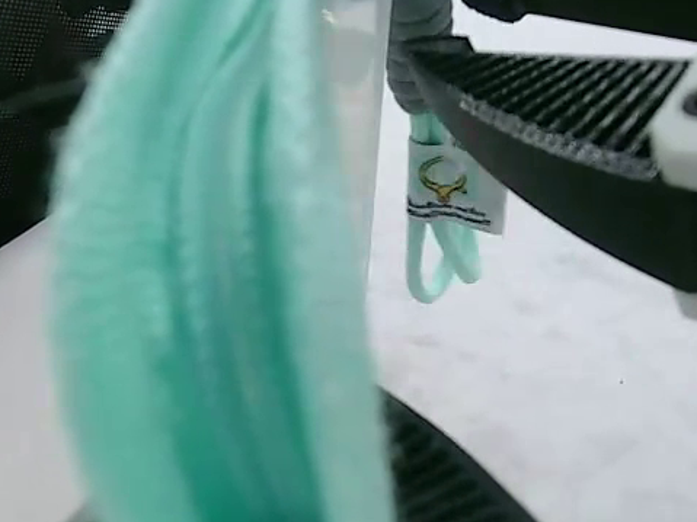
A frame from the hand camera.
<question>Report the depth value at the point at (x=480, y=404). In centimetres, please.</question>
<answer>Roughly 25 centimetres.</answer>
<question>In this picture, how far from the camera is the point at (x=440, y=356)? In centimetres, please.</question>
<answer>Roughly 26 centimetres.</answer>
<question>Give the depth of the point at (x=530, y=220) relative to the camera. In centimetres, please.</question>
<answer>Roughly 29 centimetres.</answer>
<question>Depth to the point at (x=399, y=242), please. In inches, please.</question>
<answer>Roughly 12 inches.</answer>
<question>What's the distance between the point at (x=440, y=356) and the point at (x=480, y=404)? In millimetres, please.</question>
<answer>Roughly 27 millimetres.</answer>
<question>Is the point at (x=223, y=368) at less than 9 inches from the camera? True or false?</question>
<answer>True.</answer>
